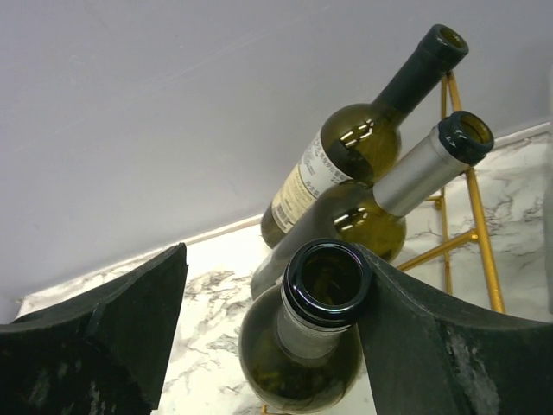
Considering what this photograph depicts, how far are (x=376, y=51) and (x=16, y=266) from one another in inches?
25.46

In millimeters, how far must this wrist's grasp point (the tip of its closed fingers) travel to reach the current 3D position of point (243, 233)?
365

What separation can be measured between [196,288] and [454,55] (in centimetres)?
40.9

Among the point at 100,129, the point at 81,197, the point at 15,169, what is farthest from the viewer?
the point at 81,197

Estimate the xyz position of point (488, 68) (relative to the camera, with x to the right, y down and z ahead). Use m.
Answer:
(0.234, -0.157, 0.373)

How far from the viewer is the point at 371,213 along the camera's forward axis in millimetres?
226

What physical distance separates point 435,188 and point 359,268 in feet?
0.320

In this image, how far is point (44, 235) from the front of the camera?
20.42 inches

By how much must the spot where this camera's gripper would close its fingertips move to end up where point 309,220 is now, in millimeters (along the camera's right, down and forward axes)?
(30, -11, 115)

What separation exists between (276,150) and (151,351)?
35.0 cm

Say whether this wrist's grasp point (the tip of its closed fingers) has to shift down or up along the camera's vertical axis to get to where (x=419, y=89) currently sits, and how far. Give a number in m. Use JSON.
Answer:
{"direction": "up", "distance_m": 0.105}

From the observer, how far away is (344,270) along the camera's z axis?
12.9cm

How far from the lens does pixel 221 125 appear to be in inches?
15.78

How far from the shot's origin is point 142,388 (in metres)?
0.101

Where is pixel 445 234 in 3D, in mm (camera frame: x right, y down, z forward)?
(187, 28, 379)

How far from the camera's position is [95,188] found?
0.457m

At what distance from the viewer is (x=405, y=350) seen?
8.2 centimetres

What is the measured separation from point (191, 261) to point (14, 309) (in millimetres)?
409

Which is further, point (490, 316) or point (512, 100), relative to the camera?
point (512, 100)

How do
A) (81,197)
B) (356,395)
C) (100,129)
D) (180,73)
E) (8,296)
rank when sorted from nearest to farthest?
(356,395), (180,73), (100,129), (81,197), (8,296)

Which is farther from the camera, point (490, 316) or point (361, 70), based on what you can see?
point (361, 70)

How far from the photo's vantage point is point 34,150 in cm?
40.3

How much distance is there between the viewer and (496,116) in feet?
1.377

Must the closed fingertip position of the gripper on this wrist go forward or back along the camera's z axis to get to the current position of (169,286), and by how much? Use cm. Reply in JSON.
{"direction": "back", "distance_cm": 2.2}

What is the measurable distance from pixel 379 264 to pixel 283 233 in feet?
0.897

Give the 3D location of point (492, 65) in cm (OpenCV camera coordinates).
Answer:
(23.6, -16.0, 37.0)
